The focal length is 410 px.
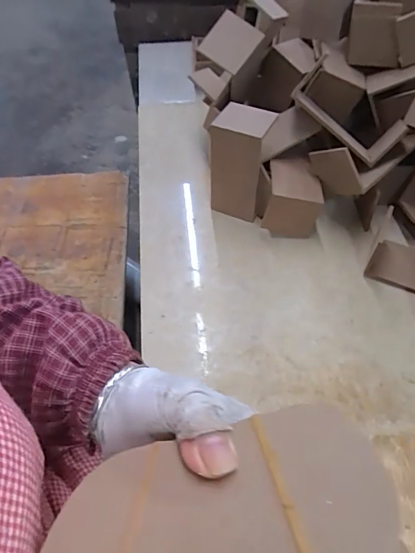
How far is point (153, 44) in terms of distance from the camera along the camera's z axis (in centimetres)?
87.2

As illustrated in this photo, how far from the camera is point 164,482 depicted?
18.6 centimetres

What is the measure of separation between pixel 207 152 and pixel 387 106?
259 mm

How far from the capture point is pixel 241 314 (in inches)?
17.83

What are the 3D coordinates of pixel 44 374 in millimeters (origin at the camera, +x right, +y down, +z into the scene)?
(-102, 61, 258)

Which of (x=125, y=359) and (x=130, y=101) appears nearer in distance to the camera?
(x=125, y=359)

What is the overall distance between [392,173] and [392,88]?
0.334 ft

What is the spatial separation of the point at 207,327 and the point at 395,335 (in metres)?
0.20

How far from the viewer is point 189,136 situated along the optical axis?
0.66 m

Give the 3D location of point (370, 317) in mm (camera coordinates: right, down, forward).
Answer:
(177, 45, 448)

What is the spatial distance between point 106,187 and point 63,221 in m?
0.14

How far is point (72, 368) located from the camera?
26.3 centimetres

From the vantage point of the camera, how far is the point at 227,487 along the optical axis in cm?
17.5

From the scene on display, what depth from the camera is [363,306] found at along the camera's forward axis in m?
0.46

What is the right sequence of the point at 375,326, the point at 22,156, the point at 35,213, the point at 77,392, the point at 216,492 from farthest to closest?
the point at 22,156, the point at 35,213, the point at 375,326, the point at 77,392, the point at 216,492

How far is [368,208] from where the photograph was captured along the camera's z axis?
1.620ft

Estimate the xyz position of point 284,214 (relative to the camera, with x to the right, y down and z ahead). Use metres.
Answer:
(0.093, -0.075, 0.501)

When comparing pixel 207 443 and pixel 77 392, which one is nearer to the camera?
pixel 207 443

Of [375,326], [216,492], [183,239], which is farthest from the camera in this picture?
[183,239]

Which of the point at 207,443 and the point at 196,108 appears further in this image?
the point at 196,108

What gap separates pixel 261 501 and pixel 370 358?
0.29 metres

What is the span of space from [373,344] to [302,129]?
273mm

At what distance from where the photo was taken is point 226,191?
53.8 cm
